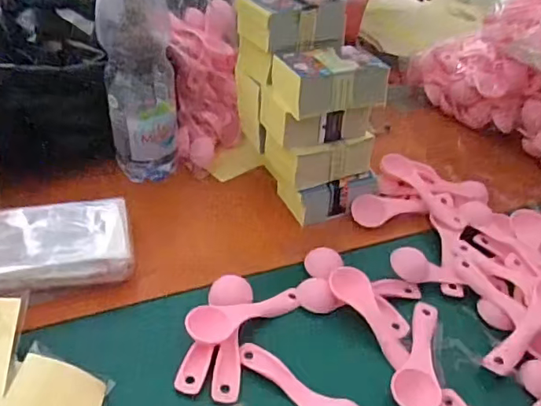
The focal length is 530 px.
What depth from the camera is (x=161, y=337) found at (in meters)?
0.421

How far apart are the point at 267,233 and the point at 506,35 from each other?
370 millimetres

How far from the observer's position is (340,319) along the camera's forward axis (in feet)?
1.474

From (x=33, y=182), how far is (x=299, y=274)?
11.19 inches

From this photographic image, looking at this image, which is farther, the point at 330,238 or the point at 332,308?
the point at 330,238

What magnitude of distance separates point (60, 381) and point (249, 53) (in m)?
0.344

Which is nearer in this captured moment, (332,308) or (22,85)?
(332,308)

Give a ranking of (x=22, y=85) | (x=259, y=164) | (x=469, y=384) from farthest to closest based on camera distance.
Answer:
(x=259, y=164), (x=22, y=85), (x=469, y=384)

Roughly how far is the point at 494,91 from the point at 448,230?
0.785 feet

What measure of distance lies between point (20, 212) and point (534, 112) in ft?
1.924

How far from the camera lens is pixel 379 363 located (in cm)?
41.7

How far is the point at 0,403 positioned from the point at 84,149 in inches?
11.10

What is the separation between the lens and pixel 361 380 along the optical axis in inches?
16.14

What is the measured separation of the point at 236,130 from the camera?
2.048 ft

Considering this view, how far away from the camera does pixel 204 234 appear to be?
51.9 cm

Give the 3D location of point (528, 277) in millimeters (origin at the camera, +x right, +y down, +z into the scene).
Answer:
(230, 66, 474)

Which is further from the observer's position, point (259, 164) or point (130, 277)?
point (259, 164)

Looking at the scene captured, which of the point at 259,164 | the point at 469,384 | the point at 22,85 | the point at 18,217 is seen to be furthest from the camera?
the point at 259,164

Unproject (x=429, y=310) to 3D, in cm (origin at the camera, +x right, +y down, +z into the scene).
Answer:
(14.0, 9.4, 46.6)

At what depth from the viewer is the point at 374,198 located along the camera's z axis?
56.4cm

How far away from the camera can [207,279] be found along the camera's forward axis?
47.1cm

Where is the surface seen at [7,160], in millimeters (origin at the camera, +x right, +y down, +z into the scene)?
(-260, -42, 521)

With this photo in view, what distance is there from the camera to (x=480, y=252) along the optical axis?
1.726 feet
